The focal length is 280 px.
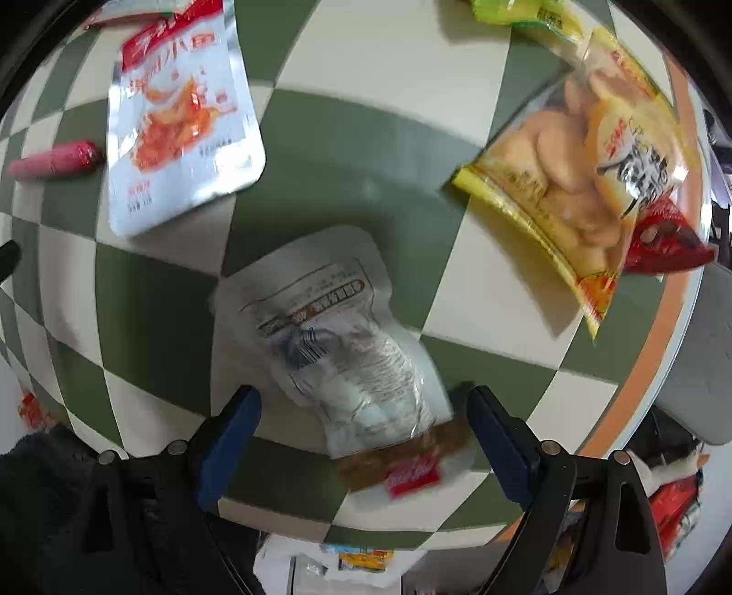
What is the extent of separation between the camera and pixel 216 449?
72 mm

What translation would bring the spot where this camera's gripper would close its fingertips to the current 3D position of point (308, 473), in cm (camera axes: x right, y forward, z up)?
(-3.2, 0.6, -5.3)

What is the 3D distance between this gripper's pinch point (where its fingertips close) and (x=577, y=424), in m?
0.15

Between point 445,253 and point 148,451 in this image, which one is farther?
point 148,451

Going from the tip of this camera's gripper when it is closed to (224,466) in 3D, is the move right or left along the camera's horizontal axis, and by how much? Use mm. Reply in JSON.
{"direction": "left", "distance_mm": 48}

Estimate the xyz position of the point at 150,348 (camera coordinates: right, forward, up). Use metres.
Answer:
(-0.102, 0.107, -0.018)

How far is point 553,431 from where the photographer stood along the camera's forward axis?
138mm

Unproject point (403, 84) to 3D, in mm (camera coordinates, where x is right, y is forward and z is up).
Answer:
(15, 79, 83)

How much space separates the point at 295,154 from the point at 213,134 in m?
0.03

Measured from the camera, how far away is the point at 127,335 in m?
0.10

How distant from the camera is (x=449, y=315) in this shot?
0.363 ft

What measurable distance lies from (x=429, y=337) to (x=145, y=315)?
5.03 inches

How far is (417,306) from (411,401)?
0.123 ft

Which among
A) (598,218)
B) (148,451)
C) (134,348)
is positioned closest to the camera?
(598,218)

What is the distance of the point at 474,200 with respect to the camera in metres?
0.10

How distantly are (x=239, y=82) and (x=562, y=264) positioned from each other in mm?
141

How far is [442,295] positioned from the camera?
4.24 inches

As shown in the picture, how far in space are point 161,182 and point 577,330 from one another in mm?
199

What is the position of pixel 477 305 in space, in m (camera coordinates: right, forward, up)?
(0.047, 0.110, 0.002)

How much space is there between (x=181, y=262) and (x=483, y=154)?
12.5 cm

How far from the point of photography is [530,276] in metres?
0.11

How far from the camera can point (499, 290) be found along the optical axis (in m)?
0.11

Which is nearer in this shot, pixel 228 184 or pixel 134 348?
pixel 228 184

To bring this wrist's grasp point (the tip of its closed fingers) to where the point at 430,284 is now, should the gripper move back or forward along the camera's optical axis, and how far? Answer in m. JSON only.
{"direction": "back", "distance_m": 0.023}

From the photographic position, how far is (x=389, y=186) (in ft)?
0.30

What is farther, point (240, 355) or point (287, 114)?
point (240, 355)

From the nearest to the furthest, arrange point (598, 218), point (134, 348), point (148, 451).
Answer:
1. point (598, 218)
2. point (134, 348)
3. point (148, 451)
